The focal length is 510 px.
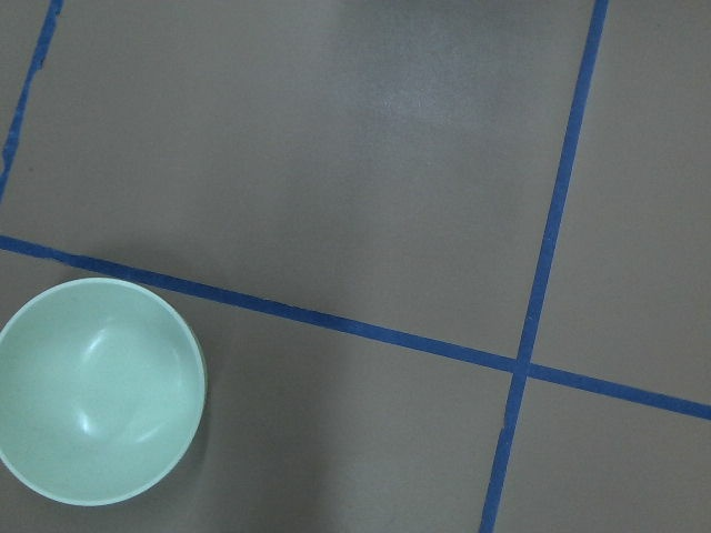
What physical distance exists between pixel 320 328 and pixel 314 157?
0.12 metres

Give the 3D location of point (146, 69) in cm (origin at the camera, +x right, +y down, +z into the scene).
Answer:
(-15.5, -14.4, 37.8)

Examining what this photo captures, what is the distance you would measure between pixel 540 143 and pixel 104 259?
0.32m

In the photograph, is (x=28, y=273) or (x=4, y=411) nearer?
(x=4, y=411)

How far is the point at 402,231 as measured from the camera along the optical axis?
1.206 ft

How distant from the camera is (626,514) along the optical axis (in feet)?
1.16

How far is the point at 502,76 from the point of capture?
377 mm

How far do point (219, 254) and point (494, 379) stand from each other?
8.40 inches

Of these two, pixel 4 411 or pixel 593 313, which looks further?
pixel 593 313

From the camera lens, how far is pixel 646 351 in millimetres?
361

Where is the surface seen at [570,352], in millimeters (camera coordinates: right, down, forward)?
(150, 62, 361)

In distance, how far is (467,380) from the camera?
359 mm

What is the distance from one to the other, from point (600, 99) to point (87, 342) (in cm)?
40.2

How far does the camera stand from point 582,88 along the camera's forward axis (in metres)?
0.38

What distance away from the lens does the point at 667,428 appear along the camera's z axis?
0.36m

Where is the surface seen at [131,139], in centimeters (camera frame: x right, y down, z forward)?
(-16.4, -9.1, 37.3)

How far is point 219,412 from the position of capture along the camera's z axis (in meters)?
0.36

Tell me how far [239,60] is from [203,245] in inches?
5.49

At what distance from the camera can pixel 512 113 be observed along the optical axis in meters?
0.37

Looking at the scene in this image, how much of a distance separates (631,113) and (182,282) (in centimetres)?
34.7
